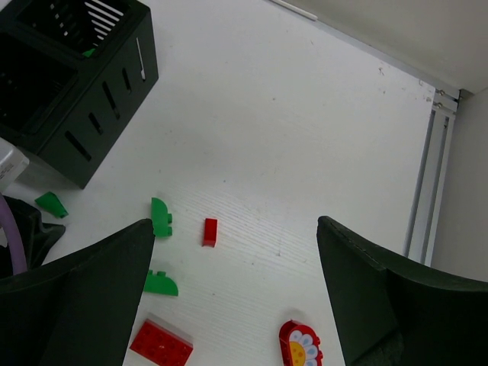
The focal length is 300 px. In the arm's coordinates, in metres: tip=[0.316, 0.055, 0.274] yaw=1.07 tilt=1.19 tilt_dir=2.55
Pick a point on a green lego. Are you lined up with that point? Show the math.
Green lego: at (158, 284)
Spot straight below the gripper: (202, 260)
Error right in the picture: about -0.050 m
Error up in the picture: about -0.029 m
Picture right, in the arm's axes = (cos(yaw), sin(yaw)) = (cos(1.07), sin(1.07)) = (0.480, 0.877)
Picture up, in the arm's axes = (-sin(yaw), cos(yaw)) = (-0.877, 0.480)
Move = error right * picture right + error up * picture up = -0.050 * (0.480, 0.877) + (-0.029) * (-0.877, 0.480) = (0.001, -0.058) m
Goal = tip + move = (0.316, 0.055) + (0.001, -0.058) = (0.317, -0.003) m
Length of the move = sqrt(0.001^2 + (-0.058)^2) = 0.058 m
Lined up (within 0.02 m)? 0.058 >= 0.02, so no
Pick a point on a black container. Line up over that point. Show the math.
Black container: at (78, 66)
Spot straight below the gripper: (202, 260)
Error right in the picture: about -0.130 m
Error up in the picture: about 0.166 m
Picture right, in the arm's axes = (cos(yaw), sin(yaw)) = (cos(1.07), sin(1.07)) = (0.480, 0.877)
Picture up, in the arm's axes = (-sin(yaw), cos(yaw)) = (-0.877, 0.480)
Move = error right * picture right + error up * picture up = -0.130 * (0.480, 0.877) + 0.166 * (-0.877, 0.480) = (-0.208, -0.034) m
Goal = tip + move = (0.316, 0.055) + (-0.208, -0.034) = (0.108, 0.021) m
Length of the move = sqrt((-0.208)^2 + (-0.034)^2) = 0.211 m
Lined up before the move (within 0.02 m)? 0.211 >= 0.02, so no
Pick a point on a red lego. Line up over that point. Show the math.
Red lego: at (155, 342)
Spot straight below the gripper: (202, 260)
Error right in the picture: about -0.051 m
Error up in the picture: about -0.090 m
Picture right, in the arm's axes = (cos(yaw), sin(yaw)) = (cos(1.07), sin(1.07)) = (0.480, 0.877)
Picture up, in the arm's axes = (-sin(yaw), cos(yaw)) = (-0.877, 0.480)
Move = error right * picture right + error up * picture up = -0.051 * (0.480, 0.877) + (-0.090) * (-0.877, 0.480) = (0.054, -0.088) m
Goal = tip + move = (0.316, 0.055) + (0.054, -0.088) = (0.370, -0.033) m
Length of the move = sqrt(0.054^2 + (-0.088)^2) = 0.103 m
Lined up before the move (within 0.02 m)? 0.103 >= 0.02, so no
